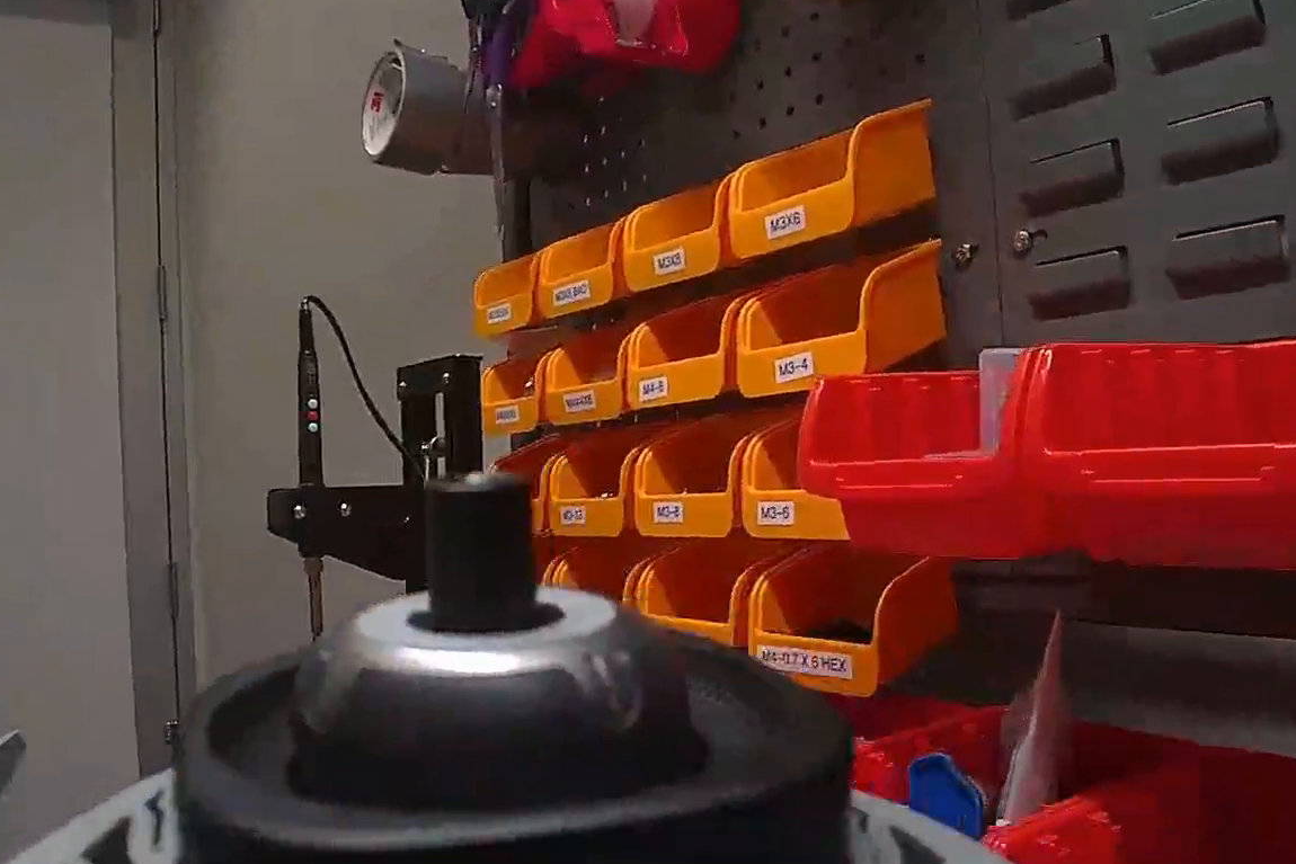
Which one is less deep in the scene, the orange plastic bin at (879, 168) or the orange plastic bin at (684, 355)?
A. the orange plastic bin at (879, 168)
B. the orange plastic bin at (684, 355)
A
